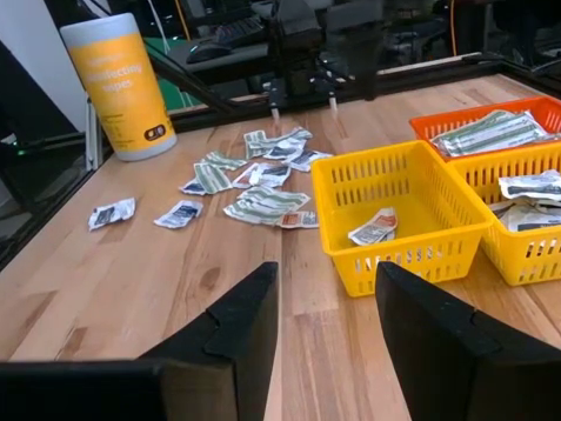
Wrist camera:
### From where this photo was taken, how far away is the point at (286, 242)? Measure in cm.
about 36.6 centimeters

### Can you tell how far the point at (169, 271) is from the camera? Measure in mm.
about 366 millimeters

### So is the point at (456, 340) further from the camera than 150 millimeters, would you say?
nope

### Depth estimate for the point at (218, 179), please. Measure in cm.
about 51.6 centimeters

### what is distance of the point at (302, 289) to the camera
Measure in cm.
about 30.7 centimeters

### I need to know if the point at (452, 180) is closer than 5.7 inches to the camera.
nope

